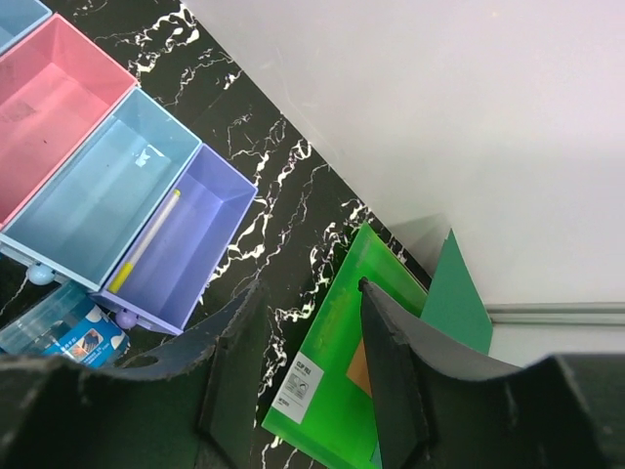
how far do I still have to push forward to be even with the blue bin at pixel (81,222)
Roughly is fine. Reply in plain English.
Roughly 0.16 metres.
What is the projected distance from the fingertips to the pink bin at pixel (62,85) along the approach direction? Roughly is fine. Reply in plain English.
0.26 metres or so.
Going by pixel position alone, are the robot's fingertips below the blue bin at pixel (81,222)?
Yes.
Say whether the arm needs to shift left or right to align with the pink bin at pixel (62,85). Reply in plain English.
That's left.
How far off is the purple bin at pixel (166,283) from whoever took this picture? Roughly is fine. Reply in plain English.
Roughly 0.39 metres.
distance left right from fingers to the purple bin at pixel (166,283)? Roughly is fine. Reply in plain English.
Roughly 0.15 metres left.
